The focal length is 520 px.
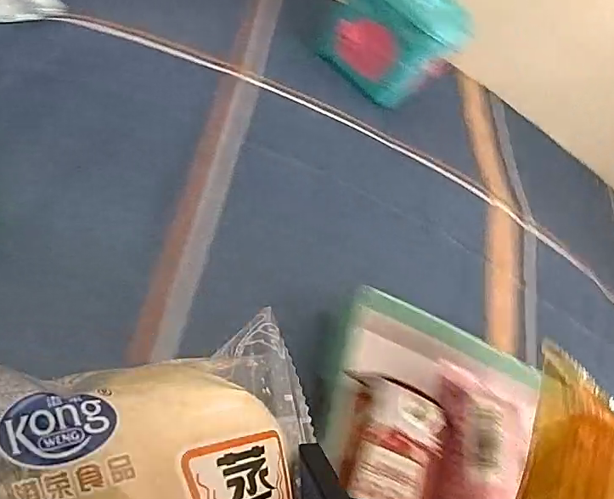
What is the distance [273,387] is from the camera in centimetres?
12.6

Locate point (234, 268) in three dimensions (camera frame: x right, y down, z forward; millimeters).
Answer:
(-34, 9, 247)

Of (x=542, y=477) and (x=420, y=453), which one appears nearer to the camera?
(x=542, y=477)

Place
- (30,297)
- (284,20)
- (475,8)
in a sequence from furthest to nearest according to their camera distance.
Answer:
(475,8)
(284,20)
(30,297)

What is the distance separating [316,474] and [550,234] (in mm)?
379

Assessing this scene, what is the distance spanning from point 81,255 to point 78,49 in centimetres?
13.6

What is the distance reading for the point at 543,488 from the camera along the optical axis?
0.164 metres

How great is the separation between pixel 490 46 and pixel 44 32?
1.267ft

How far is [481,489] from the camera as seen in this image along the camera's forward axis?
0.705 feet

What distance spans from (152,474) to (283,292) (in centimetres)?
16.6

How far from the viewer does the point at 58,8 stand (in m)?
0.260

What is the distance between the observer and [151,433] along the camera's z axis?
0.313 feet

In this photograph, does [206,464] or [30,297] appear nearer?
[206,464]

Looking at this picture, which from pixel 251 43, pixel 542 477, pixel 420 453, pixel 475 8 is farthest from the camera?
pixel 475 8

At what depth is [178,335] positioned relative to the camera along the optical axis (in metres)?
0.219

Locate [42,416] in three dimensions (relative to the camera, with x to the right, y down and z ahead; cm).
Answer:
(-5.1, 3.3, 8.9)

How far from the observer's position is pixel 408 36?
32.7cm

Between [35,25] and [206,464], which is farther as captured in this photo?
[35,25]

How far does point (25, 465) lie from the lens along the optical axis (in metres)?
0.082

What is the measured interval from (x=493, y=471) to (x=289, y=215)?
0.165 meters

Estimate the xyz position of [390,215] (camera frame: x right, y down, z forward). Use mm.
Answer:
(51, -21, 316)

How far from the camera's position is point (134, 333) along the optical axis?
20.9cm
